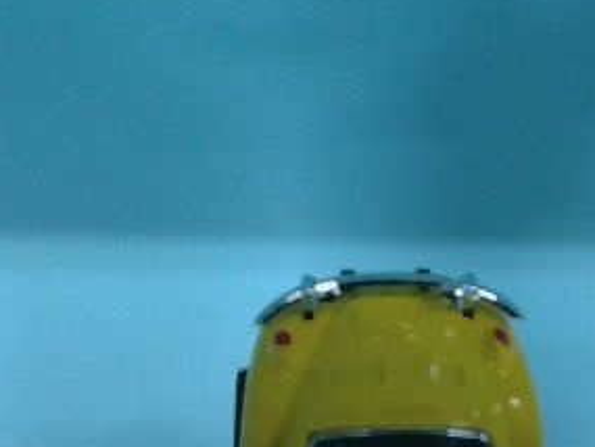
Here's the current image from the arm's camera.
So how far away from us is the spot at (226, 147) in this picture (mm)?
Its depth is about 211mm.
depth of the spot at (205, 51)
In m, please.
The depth is 0.209m.
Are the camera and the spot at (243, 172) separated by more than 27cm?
No.
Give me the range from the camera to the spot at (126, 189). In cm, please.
Around 21.3cm.
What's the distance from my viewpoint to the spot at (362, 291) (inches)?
Somewhere near 6.2in.
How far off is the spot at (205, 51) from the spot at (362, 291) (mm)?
I'd say 77mm.
